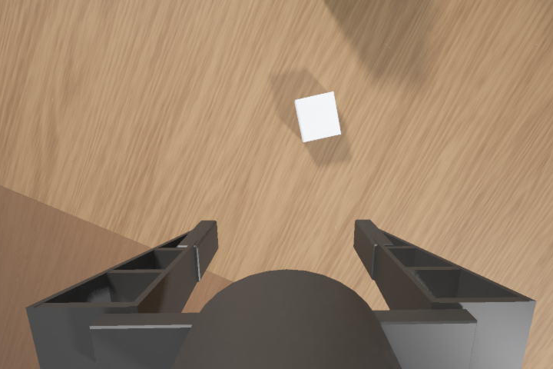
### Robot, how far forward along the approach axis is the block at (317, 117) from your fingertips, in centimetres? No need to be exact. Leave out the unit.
14

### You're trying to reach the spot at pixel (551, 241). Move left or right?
right

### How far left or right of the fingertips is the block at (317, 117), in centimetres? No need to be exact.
right by 3

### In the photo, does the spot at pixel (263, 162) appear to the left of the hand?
Yep.

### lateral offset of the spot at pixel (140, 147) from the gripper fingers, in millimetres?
left by 174

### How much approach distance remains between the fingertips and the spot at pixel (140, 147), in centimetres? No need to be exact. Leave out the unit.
16

